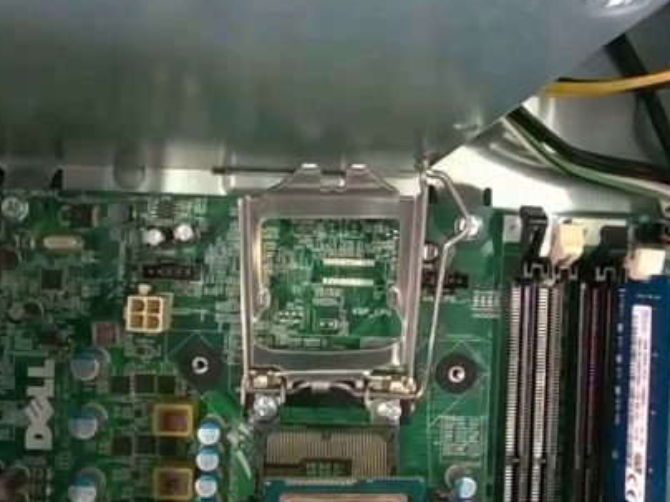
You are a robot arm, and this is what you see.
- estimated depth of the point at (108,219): 7.4 in
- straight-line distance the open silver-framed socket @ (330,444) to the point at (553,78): 5.1 in
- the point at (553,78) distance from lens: 3.7 in
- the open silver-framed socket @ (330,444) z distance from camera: 7.5 in
